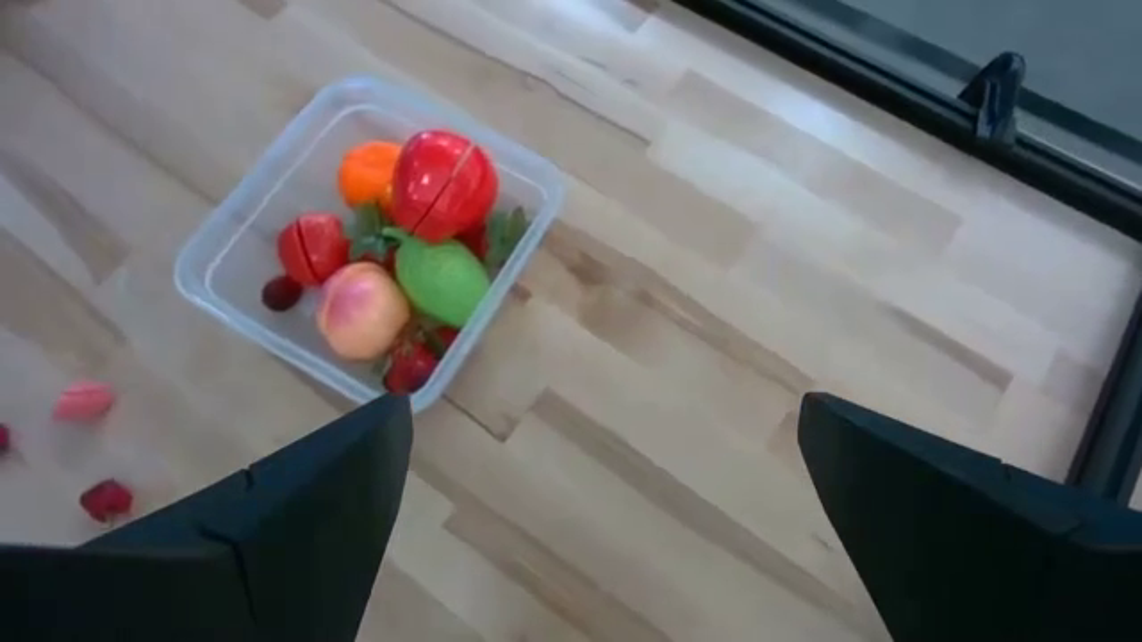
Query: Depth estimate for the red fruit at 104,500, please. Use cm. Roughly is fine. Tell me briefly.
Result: Close to 32 centimeters.
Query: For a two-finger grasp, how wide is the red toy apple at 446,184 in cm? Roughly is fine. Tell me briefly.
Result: 6 centimeters wide.
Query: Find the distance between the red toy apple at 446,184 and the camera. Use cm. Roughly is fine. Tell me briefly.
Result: 31 centimeters from the camera.
